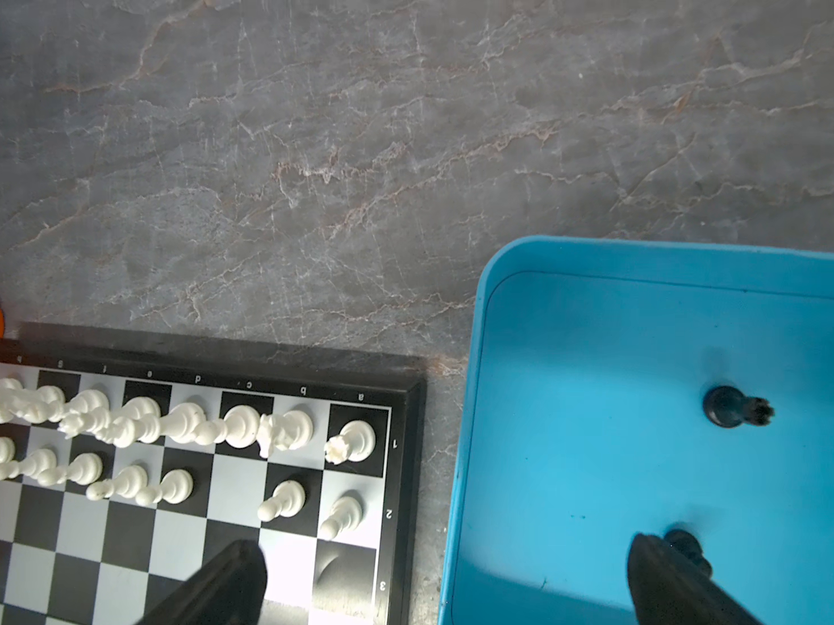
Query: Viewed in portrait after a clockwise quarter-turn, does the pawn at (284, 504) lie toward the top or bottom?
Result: Top.
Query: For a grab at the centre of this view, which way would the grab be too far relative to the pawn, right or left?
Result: Right.
